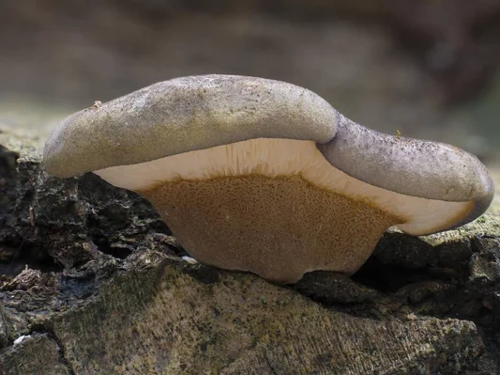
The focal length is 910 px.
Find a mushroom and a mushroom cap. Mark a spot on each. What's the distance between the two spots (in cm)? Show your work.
Mushroom: pixel (269, 173), depth: about 13.0 cm
Mushroom cap: pixel (268, 117), depth: about 11.8 cm
Offset across the image: about 0.7 cm
Depth offset = 13.0 - 11.8 = 1.2 cm
Straight-line distance = sqrt(offset across the image^2 + depth offset^2) = sqrt(0.7^2 + 1.2^2) = 1.4 cm
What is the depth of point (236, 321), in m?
0.140
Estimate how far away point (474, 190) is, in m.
0.128
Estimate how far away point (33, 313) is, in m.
0.137
